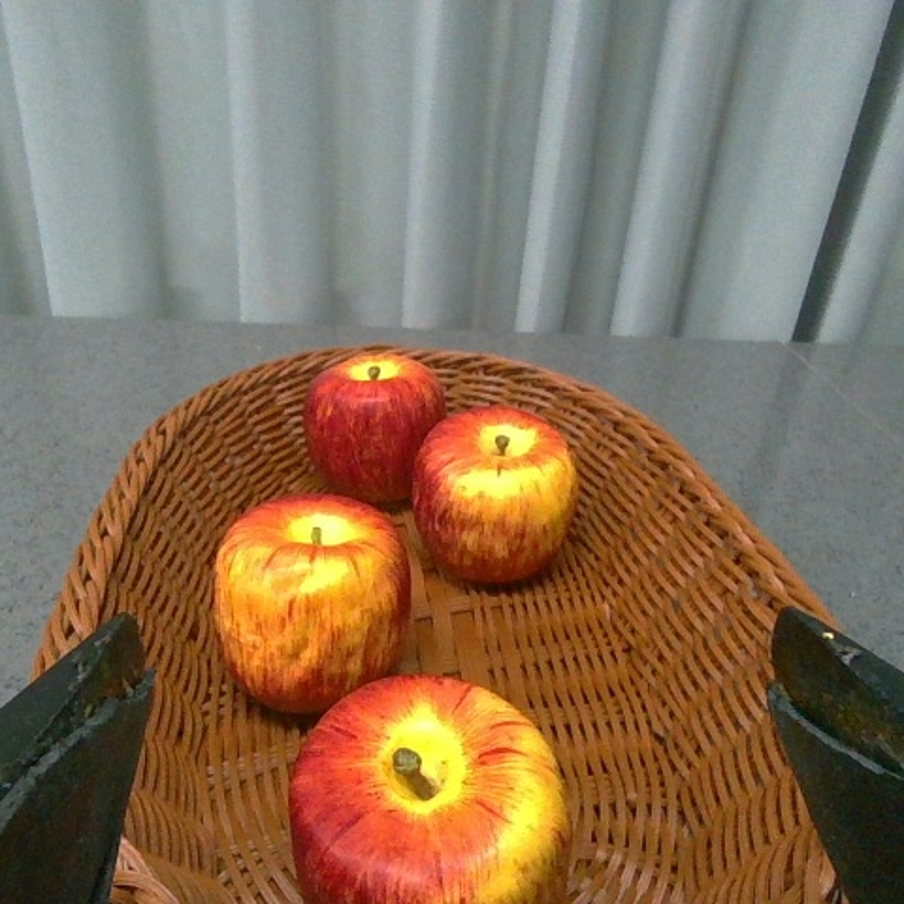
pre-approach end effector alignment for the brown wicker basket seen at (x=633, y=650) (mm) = 92 right, then 142 down
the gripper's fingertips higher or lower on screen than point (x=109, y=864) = higher
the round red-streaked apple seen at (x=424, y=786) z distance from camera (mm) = 171
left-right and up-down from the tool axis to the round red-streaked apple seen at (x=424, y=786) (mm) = 2 right, then 80 down
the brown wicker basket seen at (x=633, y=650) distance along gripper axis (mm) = 141
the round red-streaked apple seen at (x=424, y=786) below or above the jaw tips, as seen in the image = below
